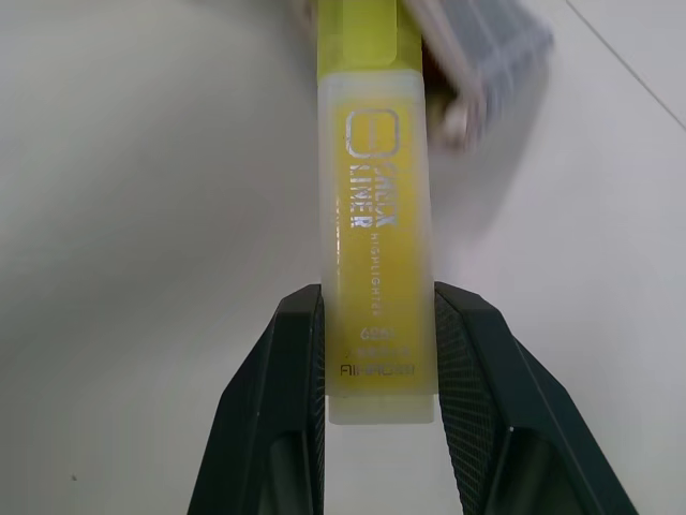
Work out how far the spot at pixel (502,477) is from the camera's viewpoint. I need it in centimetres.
Approx. 6.1 centimetres

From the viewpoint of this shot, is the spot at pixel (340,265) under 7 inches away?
Yes

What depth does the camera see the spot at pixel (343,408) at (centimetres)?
Approx. 8.6 centimetres

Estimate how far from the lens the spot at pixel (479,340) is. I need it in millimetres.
Approx. 69 millimetres

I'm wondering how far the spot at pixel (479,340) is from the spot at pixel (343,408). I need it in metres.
Approx. 0.033 metres

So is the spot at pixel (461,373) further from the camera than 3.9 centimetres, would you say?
Yes

